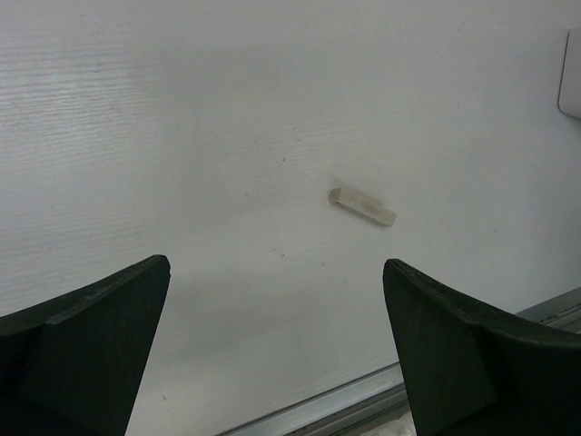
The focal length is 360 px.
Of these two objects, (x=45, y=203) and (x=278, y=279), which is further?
(x=278, y=279)

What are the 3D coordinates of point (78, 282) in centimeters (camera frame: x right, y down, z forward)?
(-13.4, 3.7, 22.6)

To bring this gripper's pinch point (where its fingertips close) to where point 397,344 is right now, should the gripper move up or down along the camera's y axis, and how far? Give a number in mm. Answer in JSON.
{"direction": "down", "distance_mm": 28}

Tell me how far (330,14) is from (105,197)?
0.716 ft

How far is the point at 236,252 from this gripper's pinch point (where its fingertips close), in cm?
11.6

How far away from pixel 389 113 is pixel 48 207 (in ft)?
0.87

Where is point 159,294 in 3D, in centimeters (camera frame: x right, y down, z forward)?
(-5.0, 2.8, 14.0)

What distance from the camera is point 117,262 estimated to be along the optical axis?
0.23 m

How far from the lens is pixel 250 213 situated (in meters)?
0.26

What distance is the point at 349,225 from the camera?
29.4 cm

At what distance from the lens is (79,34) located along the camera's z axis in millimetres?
220

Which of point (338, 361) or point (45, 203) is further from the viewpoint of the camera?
point (338, 361)

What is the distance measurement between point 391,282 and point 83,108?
21.2 cm

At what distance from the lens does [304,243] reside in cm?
28.0

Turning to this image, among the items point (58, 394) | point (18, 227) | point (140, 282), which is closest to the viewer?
point (58, 394)

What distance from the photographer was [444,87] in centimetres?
32.1

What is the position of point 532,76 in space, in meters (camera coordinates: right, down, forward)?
(0.252, -0.151, 0.360)

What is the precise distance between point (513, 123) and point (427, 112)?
11.0cm

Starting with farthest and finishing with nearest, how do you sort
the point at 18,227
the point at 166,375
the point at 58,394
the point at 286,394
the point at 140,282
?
the point at 286,394 → the point at 166,375 → the point at 18,227 → the point at 140,282 → the point at 58,394

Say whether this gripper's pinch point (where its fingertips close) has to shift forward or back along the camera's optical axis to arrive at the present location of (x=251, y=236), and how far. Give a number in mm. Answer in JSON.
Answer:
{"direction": "forward", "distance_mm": 116}

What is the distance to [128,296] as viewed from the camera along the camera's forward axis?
0.11 m

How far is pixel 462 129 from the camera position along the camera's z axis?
13.01 inches

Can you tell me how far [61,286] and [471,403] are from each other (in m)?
0.23

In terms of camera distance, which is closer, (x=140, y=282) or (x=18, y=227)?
(x=140, y=282)

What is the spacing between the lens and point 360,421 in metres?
0.31

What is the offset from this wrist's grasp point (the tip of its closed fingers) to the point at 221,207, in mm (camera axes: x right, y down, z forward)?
(-42, -29, 107)

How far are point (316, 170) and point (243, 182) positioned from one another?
59 millimetres
